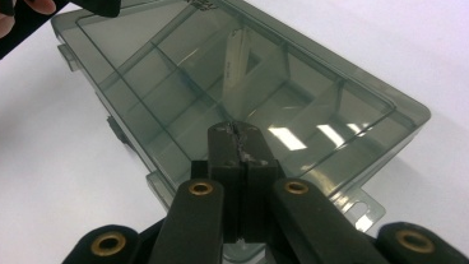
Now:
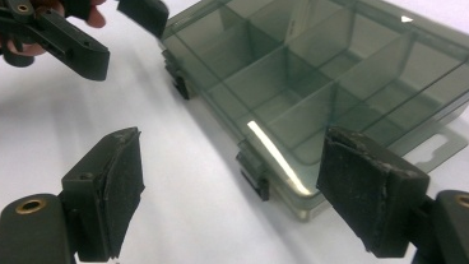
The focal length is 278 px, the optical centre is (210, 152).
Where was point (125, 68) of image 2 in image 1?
[76, 113]
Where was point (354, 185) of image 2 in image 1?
on the gripper
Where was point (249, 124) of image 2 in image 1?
hidden
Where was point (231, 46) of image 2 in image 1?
[171, 96]
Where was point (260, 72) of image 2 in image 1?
[199, 132]
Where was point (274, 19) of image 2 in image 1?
[211, 59]
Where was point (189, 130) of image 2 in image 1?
[144, 185]
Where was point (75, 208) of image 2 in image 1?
on the gripper
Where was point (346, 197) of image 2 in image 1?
on the gripper
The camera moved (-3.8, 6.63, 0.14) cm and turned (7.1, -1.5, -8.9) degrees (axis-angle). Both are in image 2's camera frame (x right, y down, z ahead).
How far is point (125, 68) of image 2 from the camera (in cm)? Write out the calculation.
Same point in image 1: (76, 113)
Lens distortion: small
Without the rotation = (76, 113) rotated by (-7.1, 1.5, 8.9) degrees = (91, 129)
Parallax in y = 129 - 68 = 61 px
Pixels from centre = 129 - 152 = -23 px
Depth = (focal length × move down - pixels from centre × move ahead) / parallax = (278 × 6.63 - (-23) × 0.14) / 61 = (1843.14 - (-3.22)) / 61 = 1846.36 / 61 = 30.3 cm
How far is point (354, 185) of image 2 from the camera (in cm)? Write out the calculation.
Same point in image 1: it moves with the camera, so can't triangulate
Estimated depth ≈ 8.6 cm
